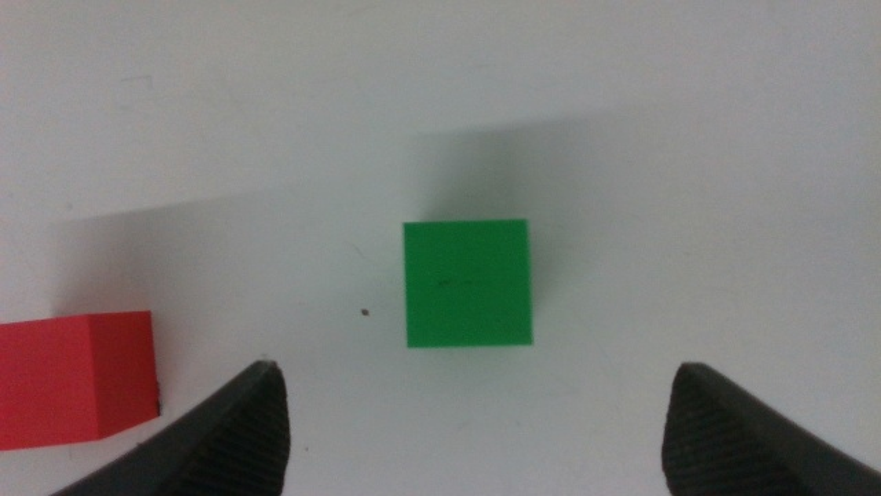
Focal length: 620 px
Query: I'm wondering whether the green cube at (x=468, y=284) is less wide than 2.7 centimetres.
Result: no
